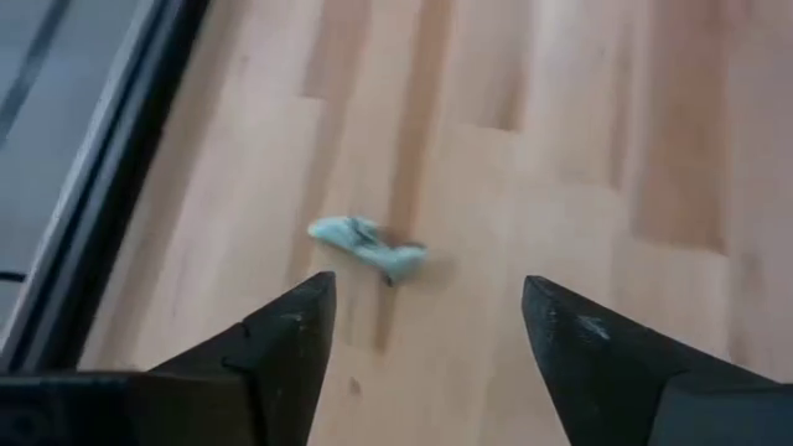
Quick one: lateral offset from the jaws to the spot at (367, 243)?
Left: 25 mm

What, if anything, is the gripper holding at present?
The gripper is not holding anything.

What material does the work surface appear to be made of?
The work surface appears to be made of wood.

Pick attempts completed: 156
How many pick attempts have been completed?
A total of 156 pick attempts have been completed.

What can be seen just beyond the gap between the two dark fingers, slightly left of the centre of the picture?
It is a small, pale blue-green object with an elongated, irregular shape.

